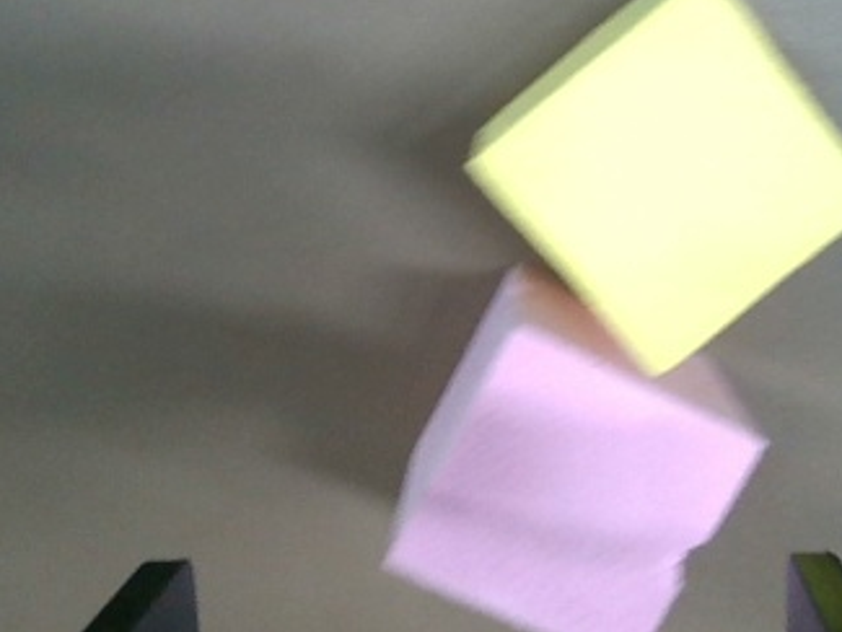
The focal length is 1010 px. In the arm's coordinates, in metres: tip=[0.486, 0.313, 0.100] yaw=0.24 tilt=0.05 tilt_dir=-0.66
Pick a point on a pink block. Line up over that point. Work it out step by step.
Pink block: pixel (568, 477)
Going straight down, the gripper lands at: (499, 454)
Offset right in the image ≈ 0.015 m
Offset up in the image ≈ -0.006 m
Image right, in the arm's axes = (cos(yaw), sin(yaw)) = (cos(0.24), sin(0.24)) = (0.971, 0.238)
Image up, in the arm's axes = (-sin(yaw), cos(yaw)) = (-0.238, 0.971)
Move = offset right × image right + offset up × image up = 0.015 × (0.971, 0.238) + (-0.006) × (-0.238, 0.971) = (0.016, -0.002) m
Goal = tip + move = (0.486, 0.313) + (0.016, -0.002) = (0.502, 0.311) m
Distance to move = √(0.016² + (-0.002)²) = 0.016 m
Lined up before moving (within 0.02 m)? 0.016 < 0.02, so yes
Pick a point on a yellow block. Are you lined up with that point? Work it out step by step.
Yellow block: pixel (672, 167)
Going straight down, the gripper lands at: (499, 454)
Offset right in the image ≈ 0.035 m
Offset up in the image ≈ 0.060 m
Image right, in the arm's axes = (cos(yaw), sin(yaw)) = (cos(0.24), sin(0.24)) = (0.971, 0.238)
Image up, in the arm's axes = (-sin(yaw), cos(yaw)) = (-0.238, 0.971)
Move = offset right × image right + offset up × image up = 0.035 × (0.971, 0.238) + 0.060 × (-0.238, 0.971) = (0.020, 0.067) m
Goal = tip + move = (0.486, 0.313) + (0.020, 0.067) = (0.506, 0.380) m
Distance to move = √(0.020² + 0.067²) = 0.070 m
Lined up (within 0.02 m)? 0.070 ≥ 0.02, so no
